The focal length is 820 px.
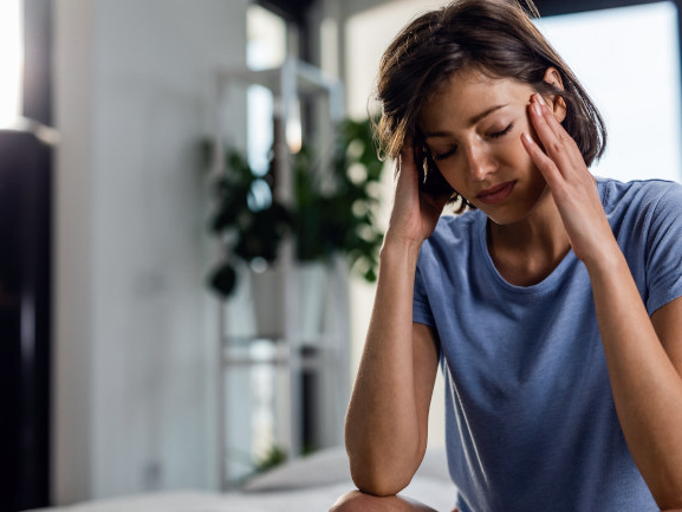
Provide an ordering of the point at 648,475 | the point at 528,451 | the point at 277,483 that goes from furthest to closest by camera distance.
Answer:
the point at 277,483, the point at 528,451, the point at 648,475

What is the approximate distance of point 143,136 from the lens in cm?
297

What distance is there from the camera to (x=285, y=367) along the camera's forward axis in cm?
305

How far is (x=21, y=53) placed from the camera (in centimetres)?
296

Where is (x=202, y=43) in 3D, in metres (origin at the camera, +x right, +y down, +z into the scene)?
(-0.57, -0.88, 3.35)

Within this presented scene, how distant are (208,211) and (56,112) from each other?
73 cm

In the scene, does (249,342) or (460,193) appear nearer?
(460,193)

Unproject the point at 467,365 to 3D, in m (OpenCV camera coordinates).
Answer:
(0.18, 0.15, 1.14)

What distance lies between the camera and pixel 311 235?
3.13 metres

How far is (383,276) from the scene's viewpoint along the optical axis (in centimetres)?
113

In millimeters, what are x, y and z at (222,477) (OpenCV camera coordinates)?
(-442, 826, 3034)

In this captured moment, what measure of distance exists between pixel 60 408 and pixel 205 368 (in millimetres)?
667

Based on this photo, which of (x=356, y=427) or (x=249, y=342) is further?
(x=249, y=342)

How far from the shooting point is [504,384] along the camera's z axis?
1100mm

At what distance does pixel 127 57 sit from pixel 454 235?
6.59 ft

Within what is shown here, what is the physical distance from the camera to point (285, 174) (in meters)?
3.09

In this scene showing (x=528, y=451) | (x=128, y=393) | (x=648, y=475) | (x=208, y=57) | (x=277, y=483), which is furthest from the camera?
(x=208, y=57)

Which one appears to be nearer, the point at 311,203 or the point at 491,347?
the point at 491,347

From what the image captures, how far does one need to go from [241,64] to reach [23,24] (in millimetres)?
991

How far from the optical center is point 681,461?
0.89 metres

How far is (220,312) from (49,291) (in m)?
0.64

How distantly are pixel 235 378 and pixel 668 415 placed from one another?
2.88m

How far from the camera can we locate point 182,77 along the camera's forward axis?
321 cm
